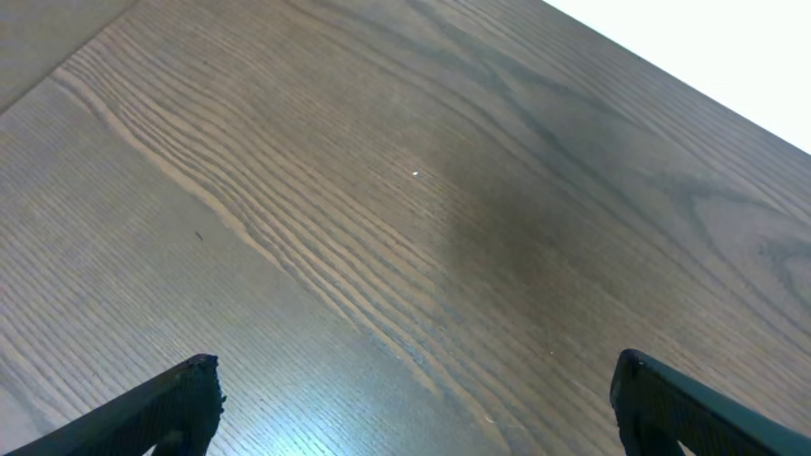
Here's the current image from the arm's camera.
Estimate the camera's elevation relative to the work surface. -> 324 mm.
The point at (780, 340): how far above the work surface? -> 0 mm.
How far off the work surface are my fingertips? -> 223 mm.
